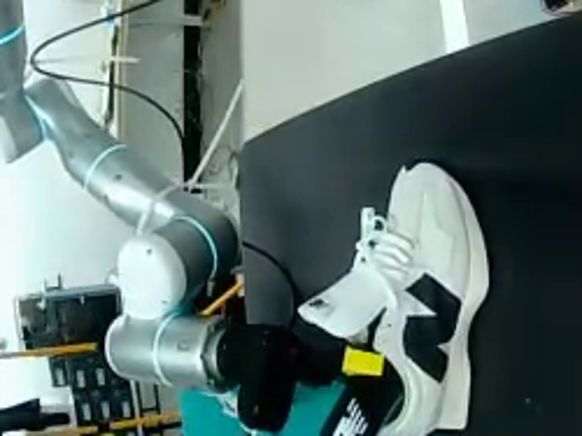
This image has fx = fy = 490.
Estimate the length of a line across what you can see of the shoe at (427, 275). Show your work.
Actual span: about 26.7 cm
Edge pixels: (419, 164), (438, 427)
Apparent span = sqrt((438 - 419)^2 + (427 - 164)^2) = 264 px
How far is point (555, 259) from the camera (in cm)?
38.7
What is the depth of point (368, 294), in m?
0.45
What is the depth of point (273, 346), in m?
0.52
